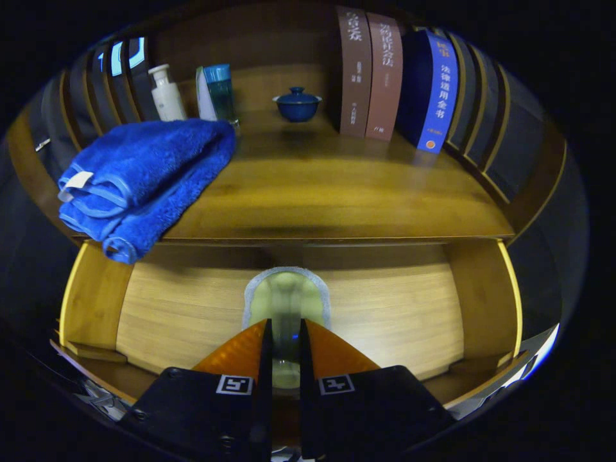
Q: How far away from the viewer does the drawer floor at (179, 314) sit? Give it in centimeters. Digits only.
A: 20.1
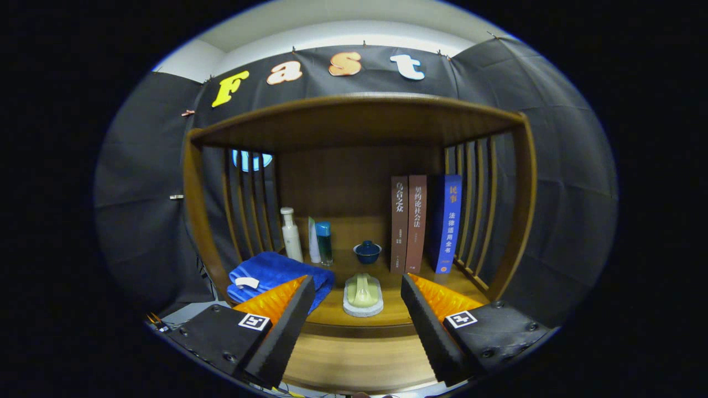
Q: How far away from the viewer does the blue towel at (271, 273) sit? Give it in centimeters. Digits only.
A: 30.7
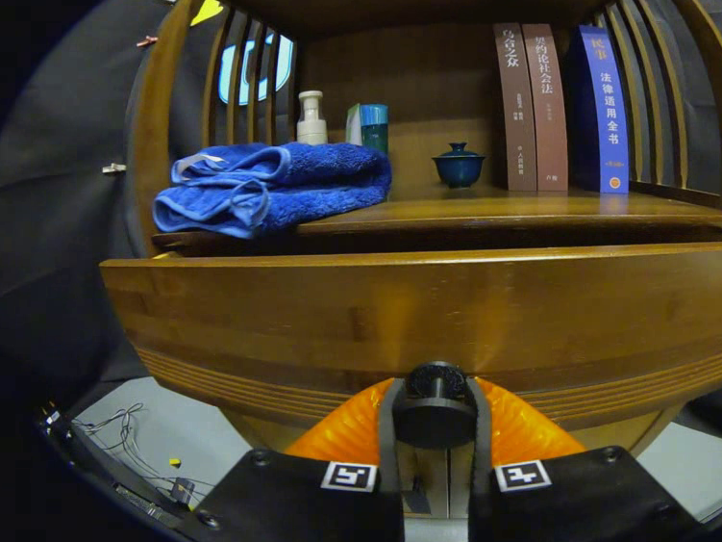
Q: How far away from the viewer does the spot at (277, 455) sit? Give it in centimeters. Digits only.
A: 7.7
